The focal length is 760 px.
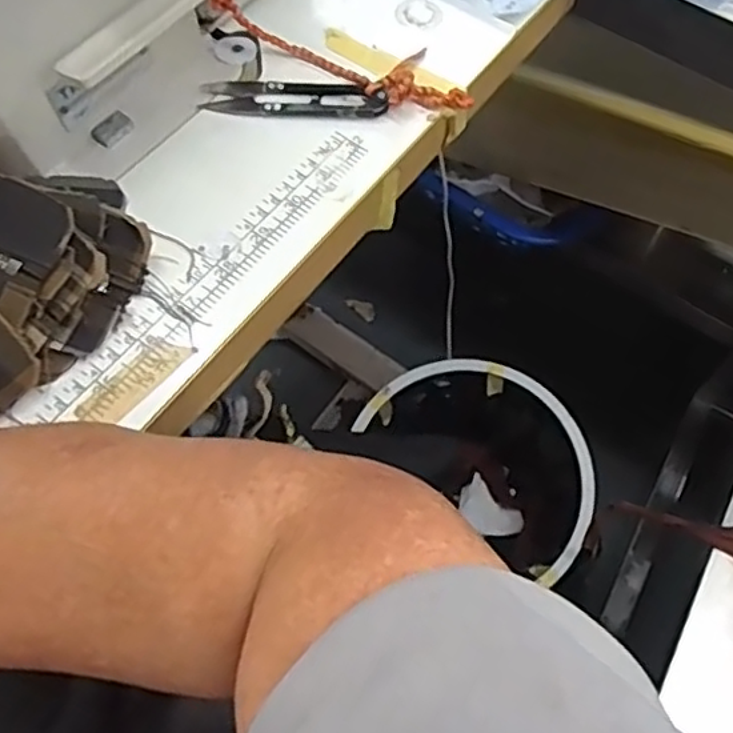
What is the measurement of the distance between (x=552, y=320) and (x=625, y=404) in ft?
0.52

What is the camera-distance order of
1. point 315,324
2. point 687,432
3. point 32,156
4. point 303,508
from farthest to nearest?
1. point 315,324
2. point 687,432
3. point 32,156
4. point 303,508

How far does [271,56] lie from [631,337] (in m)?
0.77

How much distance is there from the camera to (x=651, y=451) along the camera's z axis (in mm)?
1056

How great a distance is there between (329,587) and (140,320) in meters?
0.18

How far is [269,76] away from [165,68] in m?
0.06

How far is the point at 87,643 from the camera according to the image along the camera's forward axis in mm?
278

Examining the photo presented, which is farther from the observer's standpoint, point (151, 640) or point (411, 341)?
point (411, 341)

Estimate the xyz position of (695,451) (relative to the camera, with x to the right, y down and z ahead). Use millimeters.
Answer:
(419, 105, 940)

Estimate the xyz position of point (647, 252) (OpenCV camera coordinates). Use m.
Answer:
(0.389, -0.158, 0.999)

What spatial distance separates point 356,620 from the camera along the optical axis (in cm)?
21.5

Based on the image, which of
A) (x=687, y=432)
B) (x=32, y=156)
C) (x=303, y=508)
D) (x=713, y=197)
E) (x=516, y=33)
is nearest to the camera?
(x=303, y=508)

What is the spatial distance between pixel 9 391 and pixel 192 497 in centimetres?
12.1

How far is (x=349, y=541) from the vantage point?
0.797 ft

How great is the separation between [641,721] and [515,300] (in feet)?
3.08

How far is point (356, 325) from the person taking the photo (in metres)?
1.20

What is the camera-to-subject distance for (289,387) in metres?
1.14

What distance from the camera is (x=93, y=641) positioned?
27.8cm

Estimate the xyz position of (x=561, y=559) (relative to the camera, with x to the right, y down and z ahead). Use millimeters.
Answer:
(199, 189, 769)

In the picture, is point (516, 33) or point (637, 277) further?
point (637, 277)

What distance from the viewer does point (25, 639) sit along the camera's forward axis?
0.28 m

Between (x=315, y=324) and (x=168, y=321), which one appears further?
(x=315, y=324)

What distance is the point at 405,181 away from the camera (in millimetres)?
424
